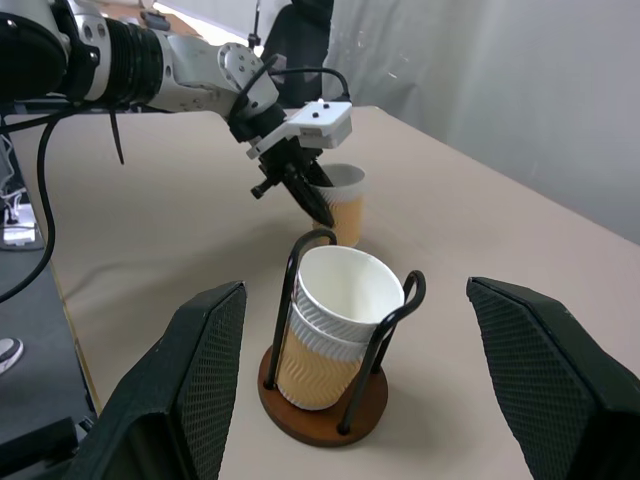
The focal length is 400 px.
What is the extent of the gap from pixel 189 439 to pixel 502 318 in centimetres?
6.7

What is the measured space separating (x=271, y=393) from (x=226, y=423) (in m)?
0.224

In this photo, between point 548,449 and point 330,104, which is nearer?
point 548,449

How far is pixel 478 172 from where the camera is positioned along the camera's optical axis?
2.490ft

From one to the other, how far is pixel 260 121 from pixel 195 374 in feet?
1.135

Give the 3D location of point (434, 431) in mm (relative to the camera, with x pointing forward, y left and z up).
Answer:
(288, -87, -140)

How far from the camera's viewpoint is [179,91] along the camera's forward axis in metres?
0.339

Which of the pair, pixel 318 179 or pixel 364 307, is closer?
pixel 364 307

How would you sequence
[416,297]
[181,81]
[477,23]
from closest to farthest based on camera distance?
[416,297], [181,81], [477,23]

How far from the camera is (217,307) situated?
82 mm

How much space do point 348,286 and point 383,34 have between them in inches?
37.17

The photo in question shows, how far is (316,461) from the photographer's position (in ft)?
0.855

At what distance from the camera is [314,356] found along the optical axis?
24.6 cm

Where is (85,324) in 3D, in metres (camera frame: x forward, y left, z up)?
(0.329, 0.192, -0.071)

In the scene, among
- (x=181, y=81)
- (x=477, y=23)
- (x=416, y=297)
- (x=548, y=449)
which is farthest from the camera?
(x=477, y=23)

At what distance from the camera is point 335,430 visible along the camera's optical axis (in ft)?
0.904

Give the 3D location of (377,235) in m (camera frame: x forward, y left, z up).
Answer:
(0.497, -0.078, 0.005)

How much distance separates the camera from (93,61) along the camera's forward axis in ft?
0.929

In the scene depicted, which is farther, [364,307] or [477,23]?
[477,23]

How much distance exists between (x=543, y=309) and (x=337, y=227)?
36.7cm

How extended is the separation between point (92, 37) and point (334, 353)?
0.276m

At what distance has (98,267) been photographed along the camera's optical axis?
38.5cm

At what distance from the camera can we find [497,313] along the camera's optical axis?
89 millimetres
